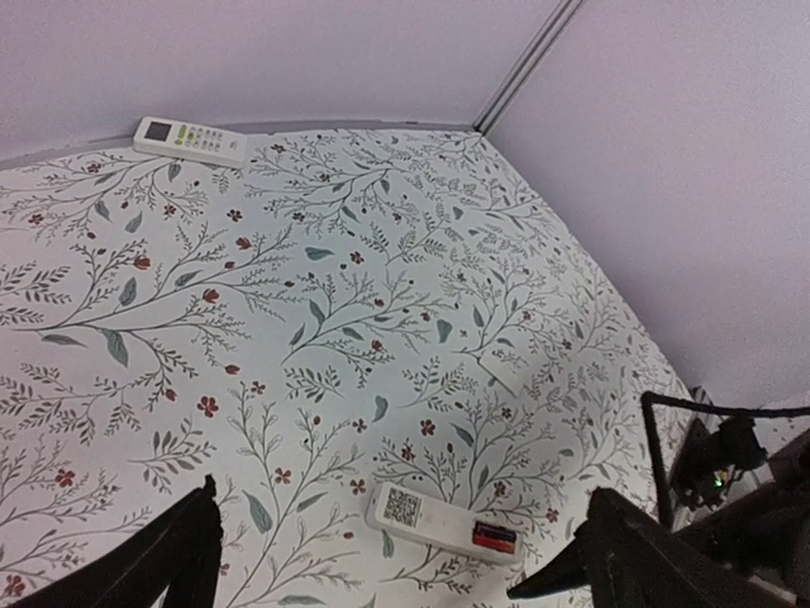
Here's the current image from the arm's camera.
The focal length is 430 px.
To point the jaws dead-on at the batteries, how much should they move horizontally and vertically in the end effector's frame?
a. 79 millimetres to the left, then 241 millimetres up
b. 79 millimetres to the right, then 241 millimetres up
c. 79 millimetres to the left, then 241 millimetres down
d. 79 millimetres to the right, then 241 millimetres down

d

Compute the depth of the batteries in camera coordinates.
a. 209 millimetres
b. 328 millimetres

b

